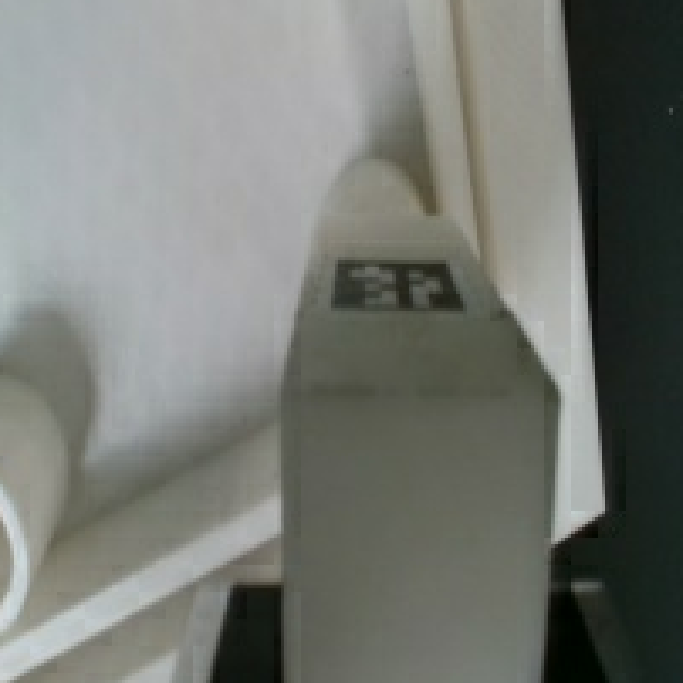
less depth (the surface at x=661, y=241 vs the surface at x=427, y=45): the surface at x=427, y=45
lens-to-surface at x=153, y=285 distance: 15.4cm
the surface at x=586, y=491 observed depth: 14.1cm
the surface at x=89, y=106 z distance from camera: 14.3cm
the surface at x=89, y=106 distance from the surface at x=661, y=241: 16.3cm
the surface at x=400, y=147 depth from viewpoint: 14.6cm
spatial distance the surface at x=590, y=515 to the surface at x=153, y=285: 12.6cm
